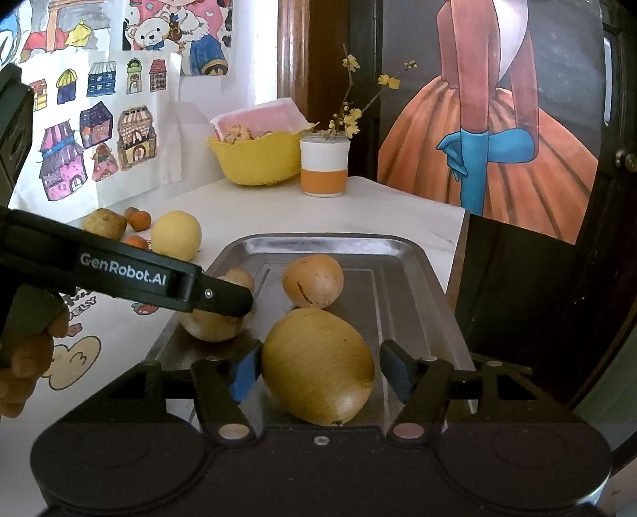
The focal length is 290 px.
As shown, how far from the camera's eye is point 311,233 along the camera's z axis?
0.326 m

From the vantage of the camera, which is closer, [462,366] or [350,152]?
[462,366]

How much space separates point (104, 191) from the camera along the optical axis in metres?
0.363

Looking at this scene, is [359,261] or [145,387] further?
[359,261]

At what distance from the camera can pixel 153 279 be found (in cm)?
9.8

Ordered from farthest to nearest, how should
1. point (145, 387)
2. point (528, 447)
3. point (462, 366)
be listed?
point (462, 366) > point (145, 387) > point (528, 447)

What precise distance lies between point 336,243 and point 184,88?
0.437 metres

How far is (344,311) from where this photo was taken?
23.5cm

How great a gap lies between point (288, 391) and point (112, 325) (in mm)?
193

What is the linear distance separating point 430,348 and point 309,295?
0.305 ft

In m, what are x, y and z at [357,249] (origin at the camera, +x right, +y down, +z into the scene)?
(0.039, -0.026, 0.316)

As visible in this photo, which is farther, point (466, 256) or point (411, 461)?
point (466, 256)

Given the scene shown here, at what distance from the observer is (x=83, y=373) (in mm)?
162

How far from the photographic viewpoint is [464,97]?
0.572m

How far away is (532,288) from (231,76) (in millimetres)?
949

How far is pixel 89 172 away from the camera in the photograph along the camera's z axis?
0.328 meters

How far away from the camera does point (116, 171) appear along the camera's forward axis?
1.225ft

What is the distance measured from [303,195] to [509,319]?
73.2 cm

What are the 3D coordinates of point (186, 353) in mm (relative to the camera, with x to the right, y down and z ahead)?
(-95, 56, 190)

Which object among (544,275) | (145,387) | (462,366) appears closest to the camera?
(145,387)

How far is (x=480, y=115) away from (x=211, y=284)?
0.735 metres

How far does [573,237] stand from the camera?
579 mm

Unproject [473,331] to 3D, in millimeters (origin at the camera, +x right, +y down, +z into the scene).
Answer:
(493, 186, 869)
